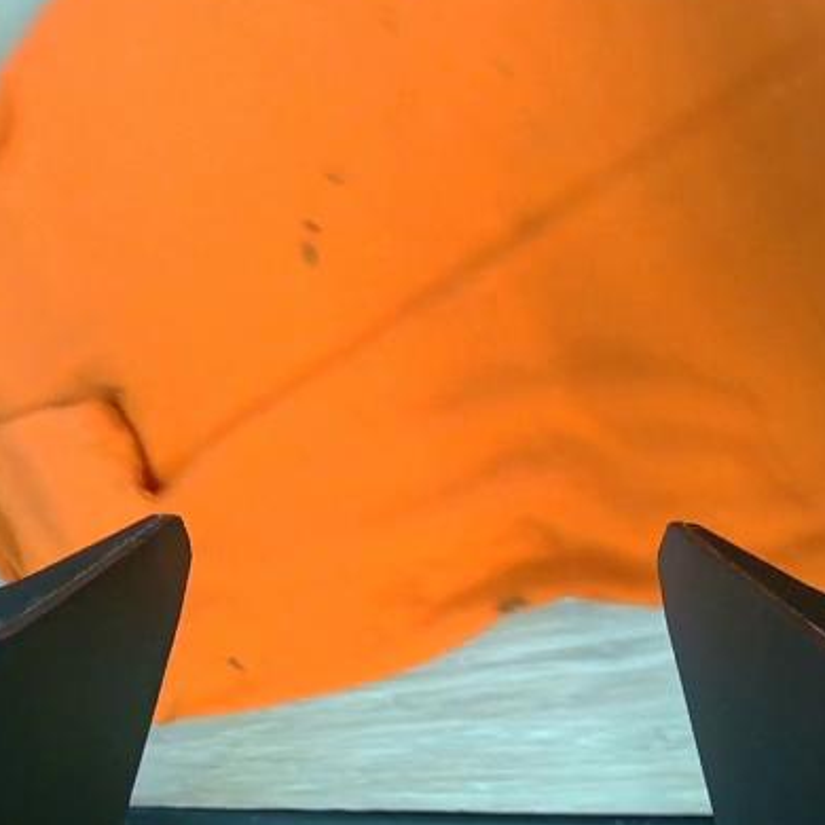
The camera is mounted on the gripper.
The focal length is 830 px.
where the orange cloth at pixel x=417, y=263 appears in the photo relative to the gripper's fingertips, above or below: above
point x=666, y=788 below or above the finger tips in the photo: below
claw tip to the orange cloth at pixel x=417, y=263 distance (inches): 5.6
